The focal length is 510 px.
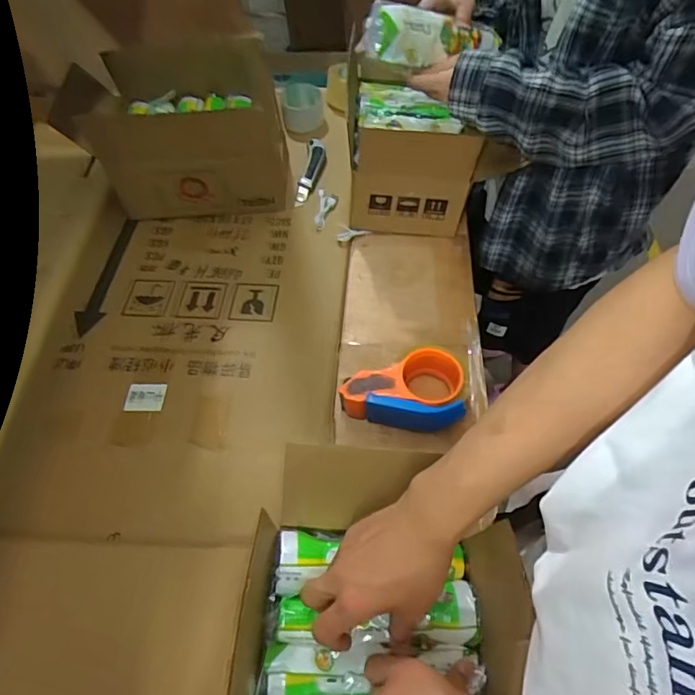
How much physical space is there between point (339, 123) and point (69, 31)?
1.754ft

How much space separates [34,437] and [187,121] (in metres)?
0.476

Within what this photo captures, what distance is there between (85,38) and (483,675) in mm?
1195

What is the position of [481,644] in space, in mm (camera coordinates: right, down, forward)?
(115, 254, 432)

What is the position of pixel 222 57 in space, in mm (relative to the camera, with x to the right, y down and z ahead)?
(-202, -469, 819)

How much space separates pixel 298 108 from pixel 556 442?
88.2 centimetres

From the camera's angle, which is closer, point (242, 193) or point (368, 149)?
point (368, 149)

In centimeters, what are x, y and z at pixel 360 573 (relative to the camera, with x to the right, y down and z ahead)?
(0.9, 16.7, 37.2)

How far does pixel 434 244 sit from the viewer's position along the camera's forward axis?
0.836 meters

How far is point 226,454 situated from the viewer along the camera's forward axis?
24.71 inches

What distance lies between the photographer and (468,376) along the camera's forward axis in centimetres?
69.7

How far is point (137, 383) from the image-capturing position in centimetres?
69.1

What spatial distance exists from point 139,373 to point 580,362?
57.4 centimetres

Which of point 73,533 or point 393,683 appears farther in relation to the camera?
point 73,533

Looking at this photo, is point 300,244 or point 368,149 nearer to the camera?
point 368,149

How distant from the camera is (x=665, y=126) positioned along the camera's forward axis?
1.791 feet

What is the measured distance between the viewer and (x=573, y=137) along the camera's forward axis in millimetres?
608

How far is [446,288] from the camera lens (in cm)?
78.4

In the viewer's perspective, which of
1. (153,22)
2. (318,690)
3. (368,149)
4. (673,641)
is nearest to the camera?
(673,641)

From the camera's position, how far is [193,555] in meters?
0.558

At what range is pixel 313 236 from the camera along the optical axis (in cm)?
83.2

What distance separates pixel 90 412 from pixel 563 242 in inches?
29.25

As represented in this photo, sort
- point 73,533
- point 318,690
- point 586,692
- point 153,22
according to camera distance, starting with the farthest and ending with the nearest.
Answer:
1. point 153,22
2. point 73,533
3. point 318,690
4. point 586,692
